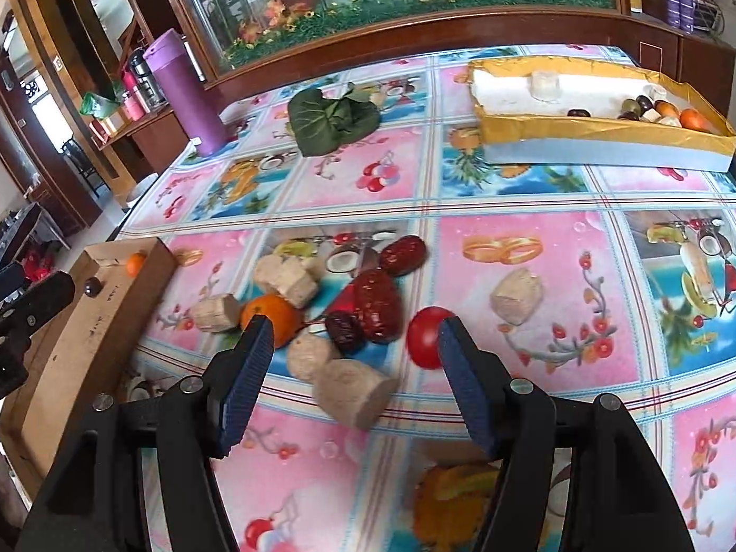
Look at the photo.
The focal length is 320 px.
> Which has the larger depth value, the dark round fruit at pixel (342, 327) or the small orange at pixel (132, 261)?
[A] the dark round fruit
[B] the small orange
[B]
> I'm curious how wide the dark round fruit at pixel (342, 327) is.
18mm.
